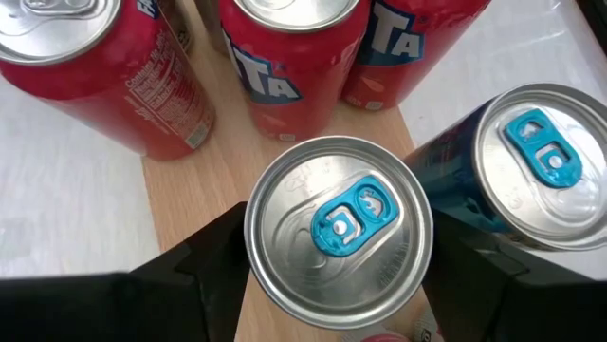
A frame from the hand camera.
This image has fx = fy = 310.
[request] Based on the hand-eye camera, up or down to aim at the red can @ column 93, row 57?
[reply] Up
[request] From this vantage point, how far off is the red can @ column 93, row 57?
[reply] Roughly 10.8 centimetres
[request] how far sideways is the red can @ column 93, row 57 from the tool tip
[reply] Left: 8.4 centimetres
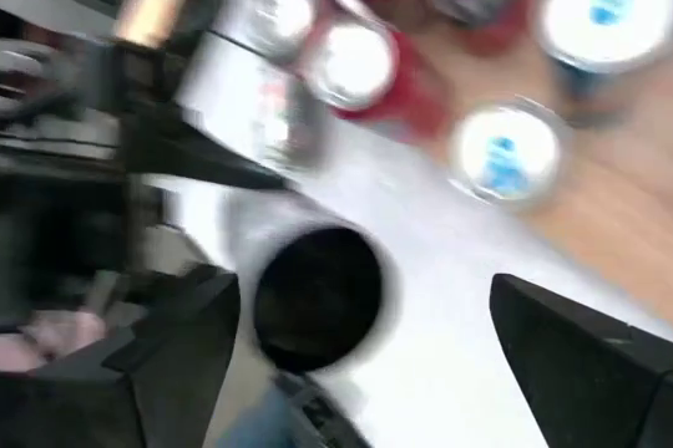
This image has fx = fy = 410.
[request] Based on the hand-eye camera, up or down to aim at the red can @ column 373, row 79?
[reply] Up
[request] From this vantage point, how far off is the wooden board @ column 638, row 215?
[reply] Roughly 26.3 centimetres
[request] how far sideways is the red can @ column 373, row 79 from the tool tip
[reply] Right: 1.3 centimetres
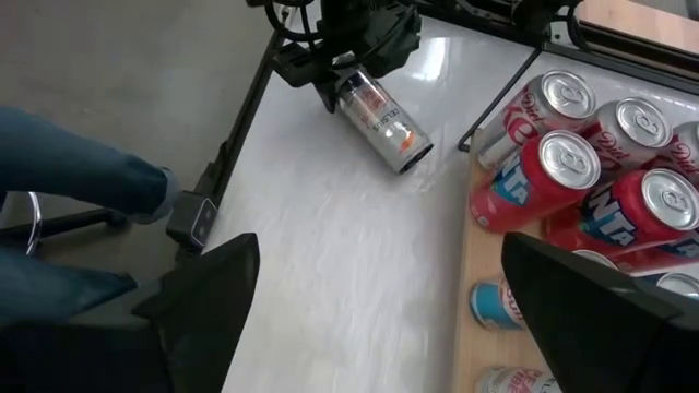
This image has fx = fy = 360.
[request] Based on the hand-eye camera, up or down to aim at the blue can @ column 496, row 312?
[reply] Down
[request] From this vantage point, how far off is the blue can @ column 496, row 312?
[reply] Roughly 30.8 centimetres
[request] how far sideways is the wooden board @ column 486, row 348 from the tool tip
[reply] Right: 12.4 centimetres
